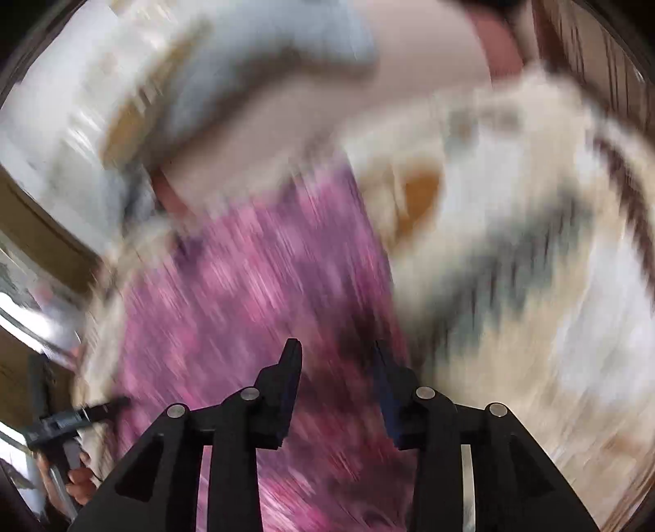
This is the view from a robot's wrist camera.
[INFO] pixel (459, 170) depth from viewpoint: 170mm
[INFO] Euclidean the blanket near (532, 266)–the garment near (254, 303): 195mm
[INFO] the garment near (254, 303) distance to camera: 194mm
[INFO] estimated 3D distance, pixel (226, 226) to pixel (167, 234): 304mm
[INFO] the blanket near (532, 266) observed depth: 107mm
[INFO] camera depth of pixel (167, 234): 456mm
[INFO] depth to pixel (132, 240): 468mm
